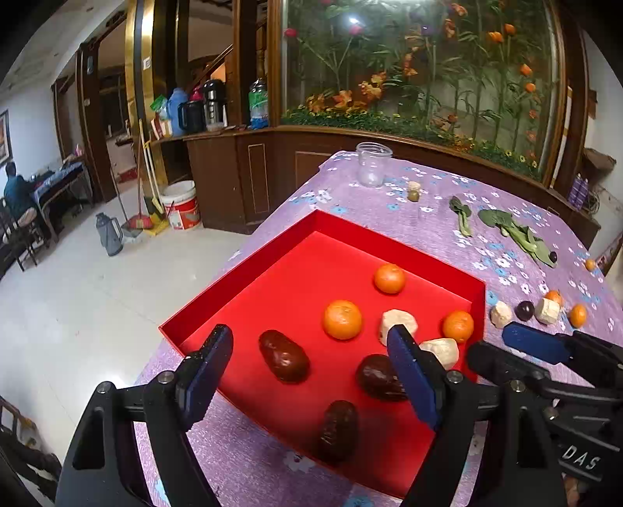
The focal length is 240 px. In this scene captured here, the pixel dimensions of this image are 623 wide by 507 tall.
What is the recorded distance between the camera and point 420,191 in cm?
49.1

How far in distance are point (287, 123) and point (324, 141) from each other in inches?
10.84

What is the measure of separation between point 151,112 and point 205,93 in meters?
0.462

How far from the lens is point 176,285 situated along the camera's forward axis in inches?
50.72

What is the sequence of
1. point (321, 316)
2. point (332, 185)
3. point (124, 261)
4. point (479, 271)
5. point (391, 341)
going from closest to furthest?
point (391, 341) → point (321, 316) → point (479, 271) → point (332, 185) → point (124, 261)

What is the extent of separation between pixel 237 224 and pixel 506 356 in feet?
5.559

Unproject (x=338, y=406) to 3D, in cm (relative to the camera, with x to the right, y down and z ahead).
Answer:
(1.8, 9.4, 13.7)

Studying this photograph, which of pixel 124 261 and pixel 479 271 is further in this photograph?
pixel 124 261

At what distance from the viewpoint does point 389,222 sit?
0.373 meters

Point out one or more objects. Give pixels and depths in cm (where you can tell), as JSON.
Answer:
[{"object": "clear jar", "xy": [371, 169]}, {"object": "red tray", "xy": [389, 242], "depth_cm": 27.0}]

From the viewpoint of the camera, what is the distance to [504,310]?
0.207 m

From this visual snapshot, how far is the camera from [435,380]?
0.227 ft

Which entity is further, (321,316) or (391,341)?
(321,316)

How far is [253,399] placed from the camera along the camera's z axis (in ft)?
0.511

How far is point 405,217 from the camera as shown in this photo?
1.273 ft

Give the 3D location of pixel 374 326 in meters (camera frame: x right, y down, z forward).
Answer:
(0.060, 0.060, 0.214)

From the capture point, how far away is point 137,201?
223.0 centimetres

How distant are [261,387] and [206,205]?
5.562 feet
